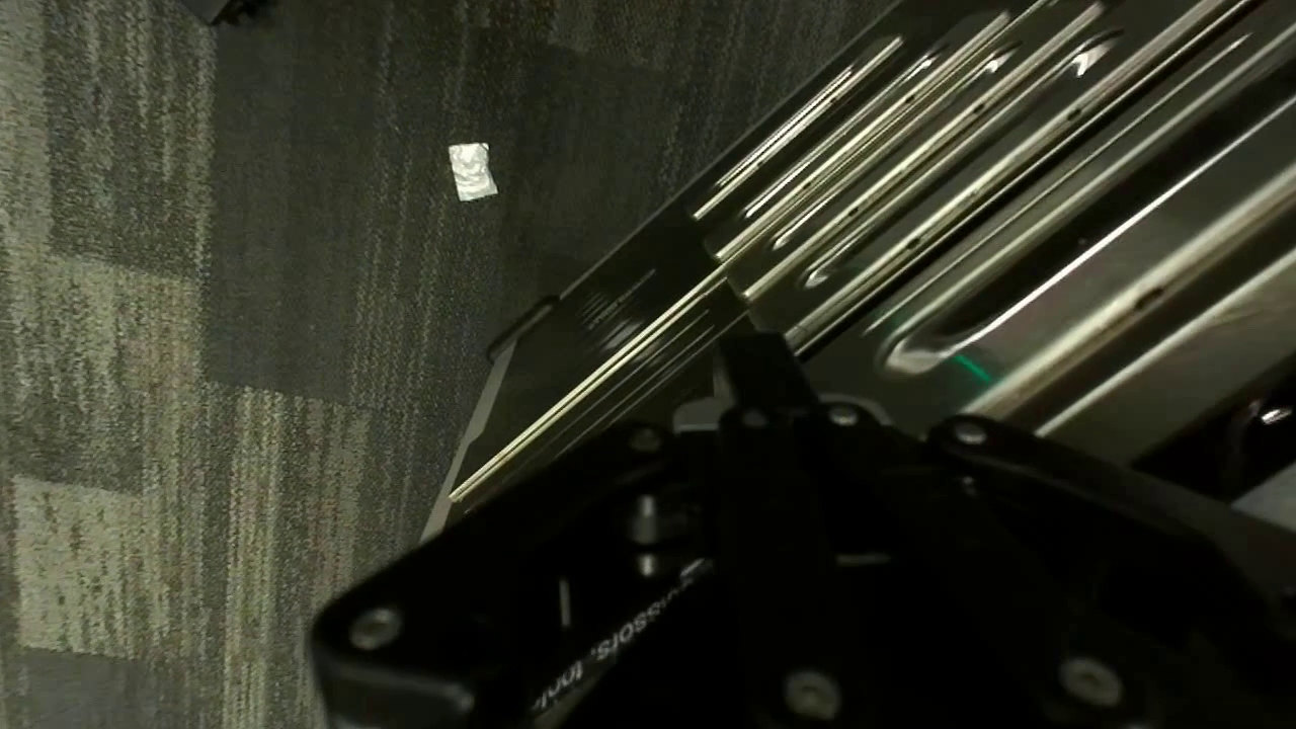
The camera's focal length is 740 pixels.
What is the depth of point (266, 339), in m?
1.091
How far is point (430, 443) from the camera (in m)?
1.141
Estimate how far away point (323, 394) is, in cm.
111.7
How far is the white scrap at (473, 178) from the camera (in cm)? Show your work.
Real span ~ 7.6 cm
Opposite edges: (466, 142), (478, 199)
Span in pixels = sqrt((478 - 466)**2 + (199 - 142)**2) = 58 px
Depth = focal length * real span / span in pixels = 740 * 7.6 / 58 = 97.0 cm
